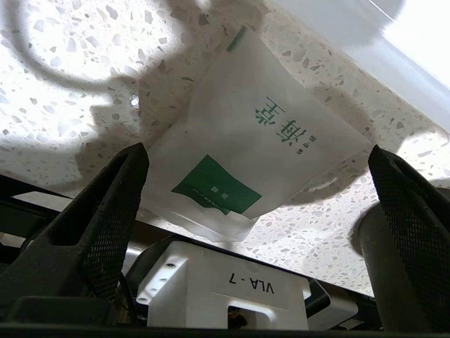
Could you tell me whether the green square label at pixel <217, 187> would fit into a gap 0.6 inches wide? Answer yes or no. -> No
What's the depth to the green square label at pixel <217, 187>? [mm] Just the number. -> 131
